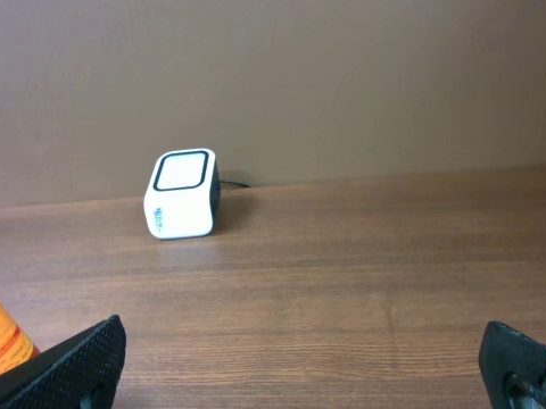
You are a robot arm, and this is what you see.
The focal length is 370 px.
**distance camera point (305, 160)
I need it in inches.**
24.2

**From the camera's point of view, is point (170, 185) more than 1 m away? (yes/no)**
no

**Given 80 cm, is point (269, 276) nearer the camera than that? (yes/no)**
yes

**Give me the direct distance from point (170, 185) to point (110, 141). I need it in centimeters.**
18.9

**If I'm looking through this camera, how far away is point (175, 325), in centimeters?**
36.6

